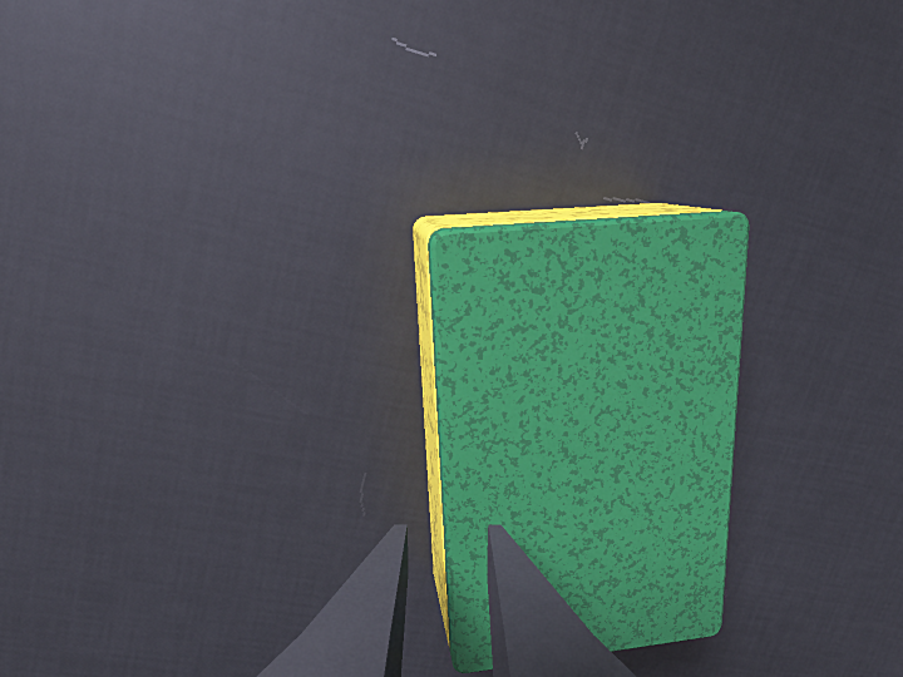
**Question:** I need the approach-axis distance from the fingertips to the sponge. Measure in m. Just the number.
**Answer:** 0.013

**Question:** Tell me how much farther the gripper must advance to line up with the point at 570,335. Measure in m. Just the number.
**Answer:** 0.013

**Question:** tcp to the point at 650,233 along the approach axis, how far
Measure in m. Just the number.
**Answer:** 0.017

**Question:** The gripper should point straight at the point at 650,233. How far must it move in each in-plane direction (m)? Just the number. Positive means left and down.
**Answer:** [-0.043, -0.065]

